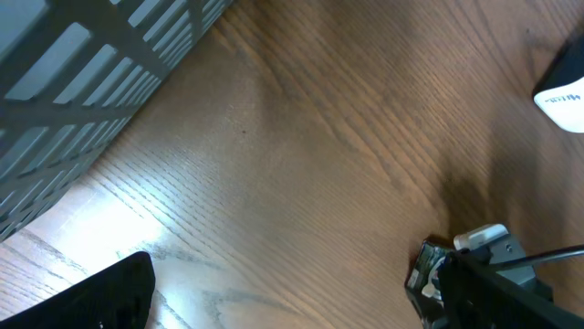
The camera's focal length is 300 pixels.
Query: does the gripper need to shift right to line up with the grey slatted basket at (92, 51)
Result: no
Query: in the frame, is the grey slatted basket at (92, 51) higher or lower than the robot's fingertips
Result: The grey slatted basket at (92, 51) is higher in the frame.
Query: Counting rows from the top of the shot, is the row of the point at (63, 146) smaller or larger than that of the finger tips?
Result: The row number is smaller for the point at (63, 146).
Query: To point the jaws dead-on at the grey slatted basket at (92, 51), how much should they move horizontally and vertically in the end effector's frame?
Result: Shift 0.076 metres to the left and 0.062 metres up.
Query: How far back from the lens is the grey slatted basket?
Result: It's 0.111 metres away.
